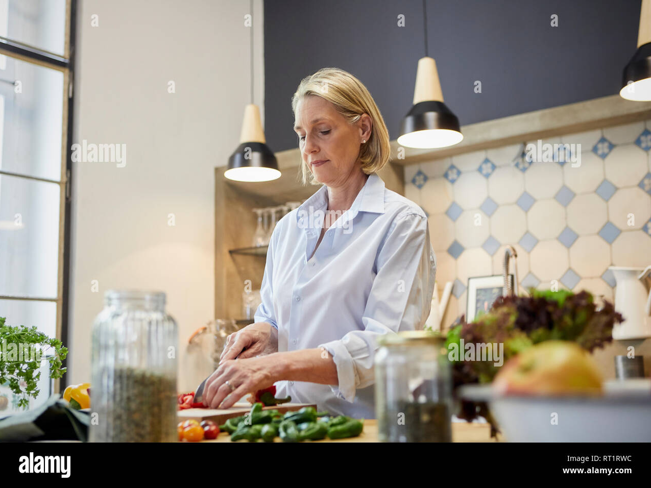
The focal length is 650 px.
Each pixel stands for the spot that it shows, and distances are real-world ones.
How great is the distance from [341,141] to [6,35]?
7.71 feet

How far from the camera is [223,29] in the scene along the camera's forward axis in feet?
13.8

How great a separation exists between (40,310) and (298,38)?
2.28m

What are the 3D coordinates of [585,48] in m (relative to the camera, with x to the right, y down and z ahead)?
(1.20, -0.90, 3.02)

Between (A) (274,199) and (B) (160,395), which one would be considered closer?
(B) (160,395)

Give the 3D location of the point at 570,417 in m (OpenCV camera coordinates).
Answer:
(0.22, 0.16, 0.59)

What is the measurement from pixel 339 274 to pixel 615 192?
1844mm

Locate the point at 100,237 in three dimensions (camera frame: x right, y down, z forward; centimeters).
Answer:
(-115, -4, 335)

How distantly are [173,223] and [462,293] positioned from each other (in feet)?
5.44

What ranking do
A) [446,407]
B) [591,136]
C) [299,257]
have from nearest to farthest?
1. [446,407]
2. [299,257]
3. [591,136]

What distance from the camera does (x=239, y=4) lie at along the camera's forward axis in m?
4.32

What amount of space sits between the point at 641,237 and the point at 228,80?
2.62 meters

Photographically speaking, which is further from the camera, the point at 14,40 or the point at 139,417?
the point at 14,40

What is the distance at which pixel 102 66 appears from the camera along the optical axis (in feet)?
11.5

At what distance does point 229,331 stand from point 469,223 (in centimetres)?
141

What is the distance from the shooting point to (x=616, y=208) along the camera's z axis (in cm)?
285

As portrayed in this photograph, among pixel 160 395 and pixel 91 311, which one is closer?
pixel 160 395

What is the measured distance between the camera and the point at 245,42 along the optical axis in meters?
4.34

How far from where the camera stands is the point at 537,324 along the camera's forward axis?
0.69 m

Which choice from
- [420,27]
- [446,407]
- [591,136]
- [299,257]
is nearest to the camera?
[446,407]

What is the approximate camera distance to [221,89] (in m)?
4.13

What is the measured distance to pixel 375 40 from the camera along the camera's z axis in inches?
151

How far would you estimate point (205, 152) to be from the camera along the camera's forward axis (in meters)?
3.95
